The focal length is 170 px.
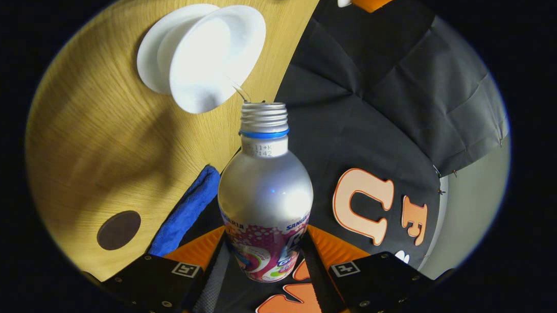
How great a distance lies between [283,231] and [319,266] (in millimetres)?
38

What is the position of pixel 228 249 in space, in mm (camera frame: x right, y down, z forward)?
(-40, 90, 112)

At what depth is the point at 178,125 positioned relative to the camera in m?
0.153

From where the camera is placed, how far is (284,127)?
8.7 cm

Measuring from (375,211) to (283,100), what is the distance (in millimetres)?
642

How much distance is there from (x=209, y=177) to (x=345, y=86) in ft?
2.121

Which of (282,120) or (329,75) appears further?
(329,75)

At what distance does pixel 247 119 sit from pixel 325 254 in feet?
0.357

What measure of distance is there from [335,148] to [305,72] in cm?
38.0

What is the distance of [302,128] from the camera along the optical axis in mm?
630

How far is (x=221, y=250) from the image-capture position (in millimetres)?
95

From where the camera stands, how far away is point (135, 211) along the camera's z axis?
130 mm

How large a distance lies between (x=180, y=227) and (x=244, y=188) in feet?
0.980

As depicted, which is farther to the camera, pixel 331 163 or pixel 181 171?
pixel 331 163

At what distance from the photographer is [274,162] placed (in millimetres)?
88

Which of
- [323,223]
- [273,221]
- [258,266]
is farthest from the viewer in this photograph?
[323,223]

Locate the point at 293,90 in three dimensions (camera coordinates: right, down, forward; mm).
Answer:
(66, -317, 636)

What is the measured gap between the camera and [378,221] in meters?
0.513

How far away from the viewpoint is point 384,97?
1.872ft

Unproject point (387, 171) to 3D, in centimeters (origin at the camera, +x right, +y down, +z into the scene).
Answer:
(49.8, 8.1, 62.5)

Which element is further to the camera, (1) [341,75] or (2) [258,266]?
(1) [341,75]

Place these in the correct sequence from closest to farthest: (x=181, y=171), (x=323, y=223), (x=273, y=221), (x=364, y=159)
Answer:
(x=273, y=221)
(x=181, y=171)
(x=323, y=223)
(x=364, y=159)

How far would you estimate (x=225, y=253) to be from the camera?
0.103 m
